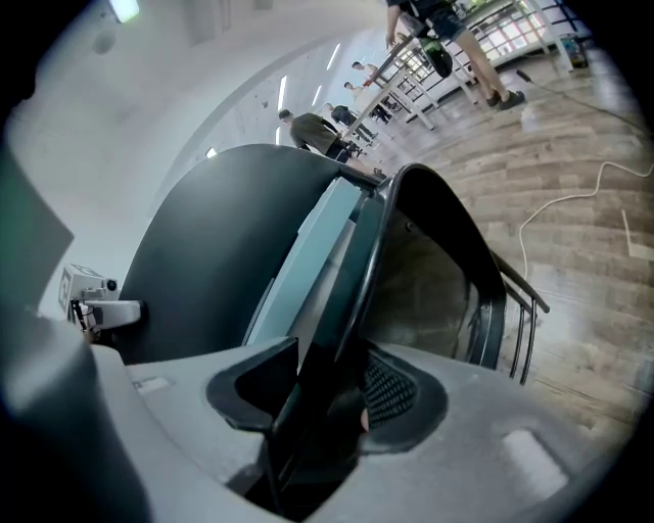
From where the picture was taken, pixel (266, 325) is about 0.119 m away.
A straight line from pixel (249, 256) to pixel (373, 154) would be 3.086 m long.
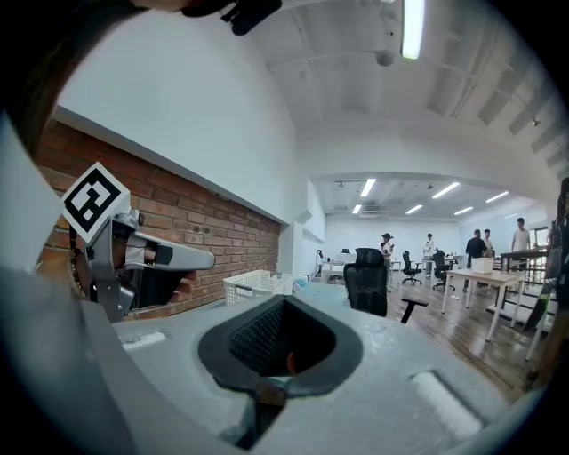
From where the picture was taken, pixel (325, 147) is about 1.774 m away.
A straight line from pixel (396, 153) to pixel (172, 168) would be 2.410 m long.
